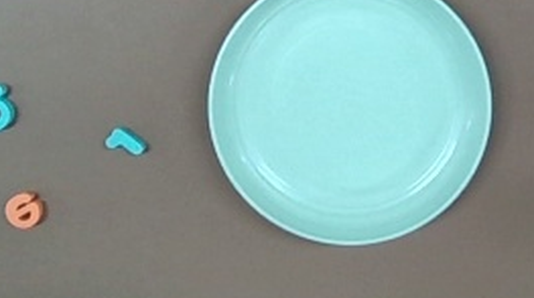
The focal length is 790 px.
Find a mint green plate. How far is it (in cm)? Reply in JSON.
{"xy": [352, 80], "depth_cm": 57.3}
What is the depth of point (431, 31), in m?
0.565
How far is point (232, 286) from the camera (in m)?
0.596
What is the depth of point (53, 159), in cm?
58.2
